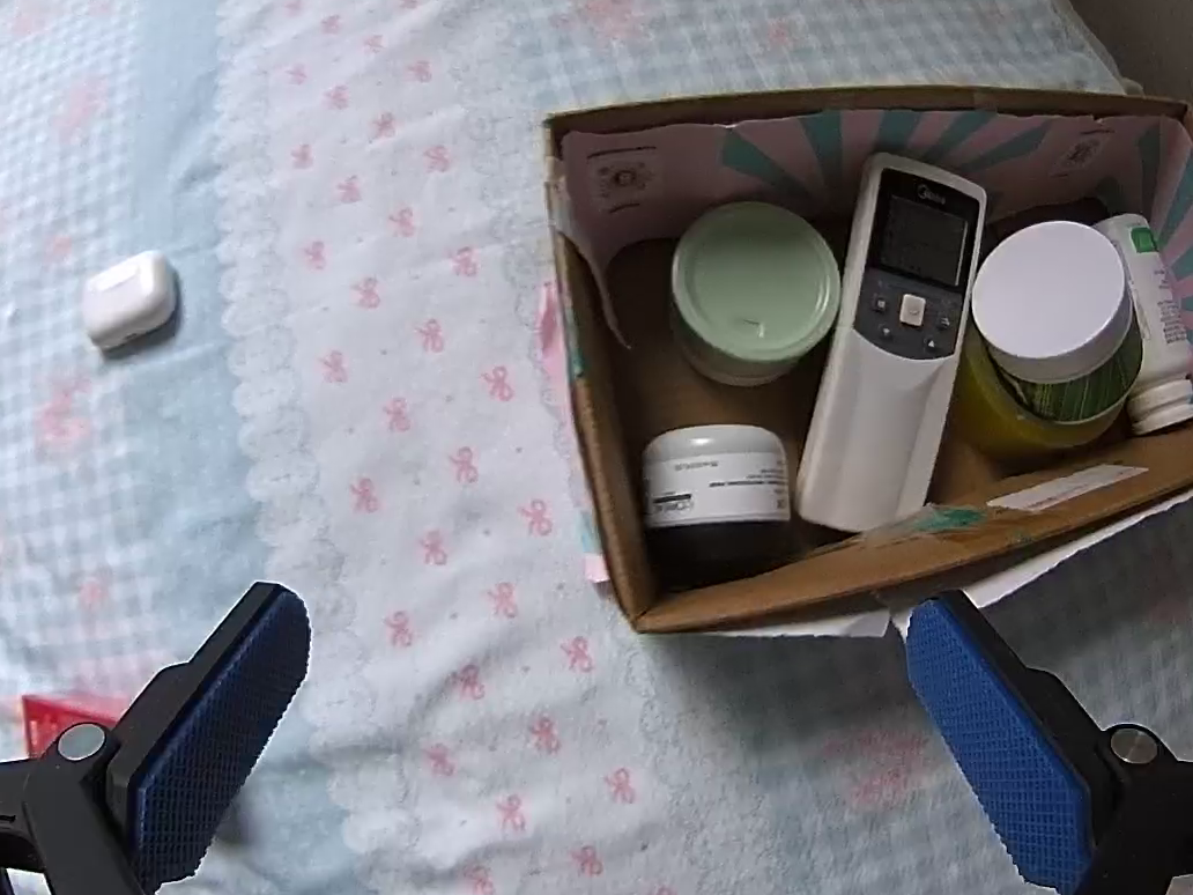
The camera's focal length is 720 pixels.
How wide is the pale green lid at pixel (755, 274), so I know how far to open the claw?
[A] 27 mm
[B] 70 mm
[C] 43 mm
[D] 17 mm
B
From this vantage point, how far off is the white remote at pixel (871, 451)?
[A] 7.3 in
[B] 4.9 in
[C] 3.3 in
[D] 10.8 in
D
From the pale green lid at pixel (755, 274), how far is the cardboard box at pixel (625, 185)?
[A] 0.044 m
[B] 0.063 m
B
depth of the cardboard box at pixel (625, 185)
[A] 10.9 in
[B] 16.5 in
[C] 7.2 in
A
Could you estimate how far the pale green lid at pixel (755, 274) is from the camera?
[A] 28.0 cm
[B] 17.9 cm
A
